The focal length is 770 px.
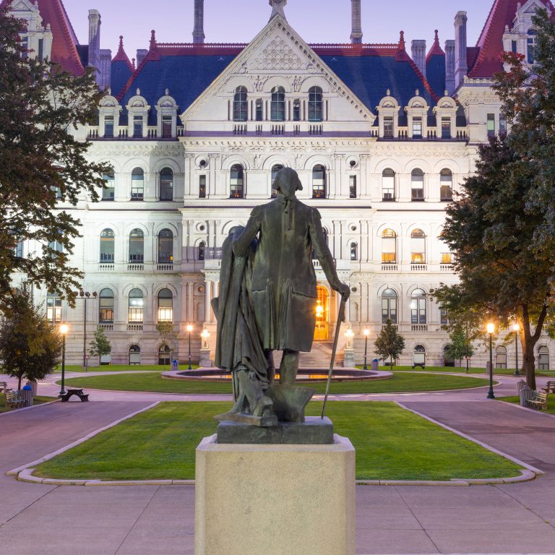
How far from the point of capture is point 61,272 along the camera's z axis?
92.9 feet

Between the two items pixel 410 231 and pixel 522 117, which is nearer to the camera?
pixel 522 117

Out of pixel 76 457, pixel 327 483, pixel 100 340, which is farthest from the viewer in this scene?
pixel 100 340

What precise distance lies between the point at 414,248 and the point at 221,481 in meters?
63.3

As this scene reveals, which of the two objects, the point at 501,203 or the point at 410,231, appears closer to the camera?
the point at 501,203

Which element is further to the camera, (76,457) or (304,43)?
(304,43)

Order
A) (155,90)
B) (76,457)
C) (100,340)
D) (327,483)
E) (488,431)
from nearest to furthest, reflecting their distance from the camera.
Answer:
(327,483) < (76,457) < (488,431) < (100,340) < (155,90)

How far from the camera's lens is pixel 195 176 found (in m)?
65.9

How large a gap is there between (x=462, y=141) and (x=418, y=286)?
1353 cm

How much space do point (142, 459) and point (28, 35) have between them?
60569 mm

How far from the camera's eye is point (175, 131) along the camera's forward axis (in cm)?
6944

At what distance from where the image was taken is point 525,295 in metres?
29.0

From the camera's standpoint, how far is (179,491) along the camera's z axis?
13211 mm

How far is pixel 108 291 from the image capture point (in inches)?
2712

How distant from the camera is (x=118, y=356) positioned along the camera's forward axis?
67.6 m

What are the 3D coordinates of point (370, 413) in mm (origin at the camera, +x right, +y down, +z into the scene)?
(3186, 4674, 26578)

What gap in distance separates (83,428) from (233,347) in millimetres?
16429

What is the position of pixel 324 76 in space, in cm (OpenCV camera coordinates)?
(401, -1707, 6569)

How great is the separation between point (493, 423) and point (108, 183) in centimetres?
5166

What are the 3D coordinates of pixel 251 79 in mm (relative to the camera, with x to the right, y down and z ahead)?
(-2237, -16761, 65688)

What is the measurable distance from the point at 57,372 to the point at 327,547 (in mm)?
51006

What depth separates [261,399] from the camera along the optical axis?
760 centimetres

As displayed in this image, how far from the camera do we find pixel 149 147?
227ft
